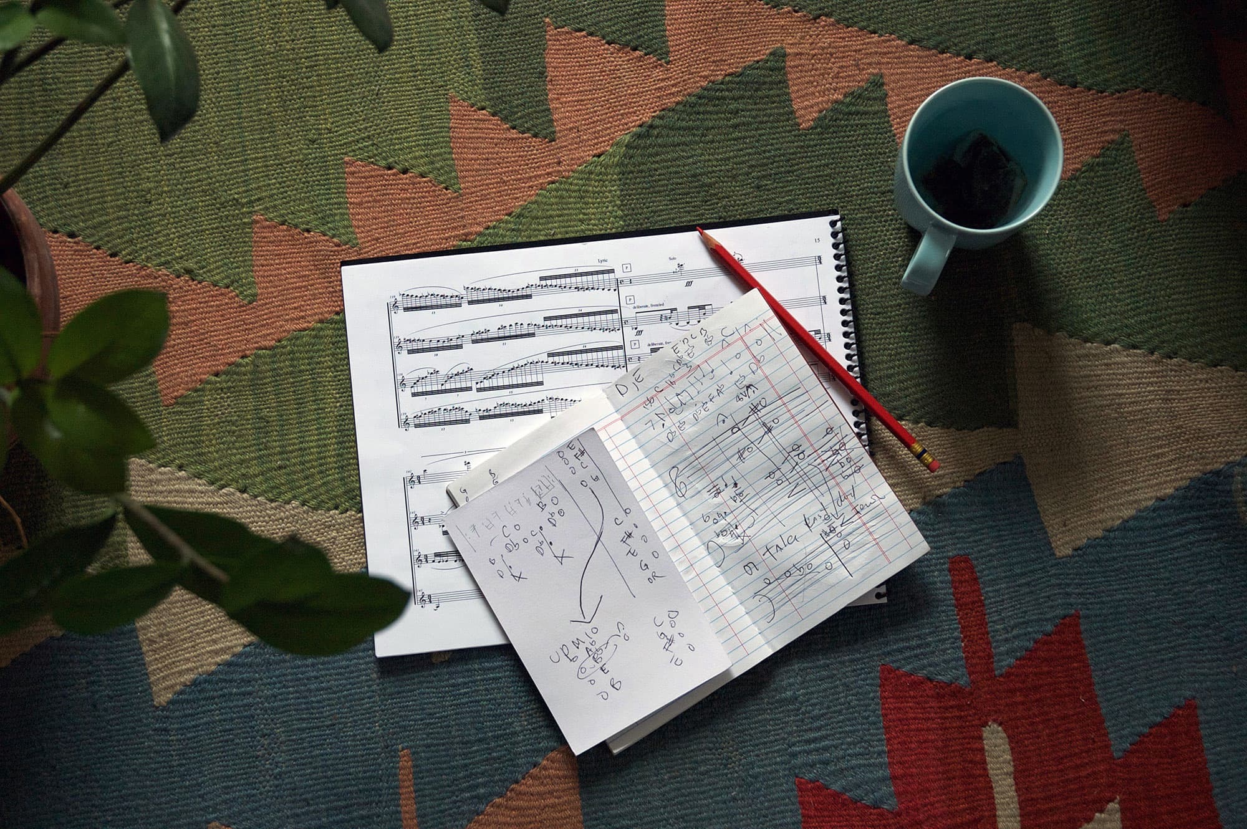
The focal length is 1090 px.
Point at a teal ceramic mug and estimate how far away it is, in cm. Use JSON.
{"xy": [940, 139], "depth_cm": 59.1}
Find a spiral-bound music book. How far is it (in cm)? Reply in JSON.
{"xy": [532, 370], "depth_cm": 60.2}
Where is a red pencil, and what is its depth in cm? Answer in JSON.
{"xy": [822, 355], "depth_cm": 59.9}
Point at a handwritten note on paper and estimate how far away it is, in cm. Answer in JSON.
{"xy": [738, 482], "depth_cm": 59.6}
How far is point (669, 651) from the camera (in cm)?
58.4
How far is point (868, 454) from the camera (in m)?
0.60
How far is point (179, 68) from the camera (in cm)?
39.6
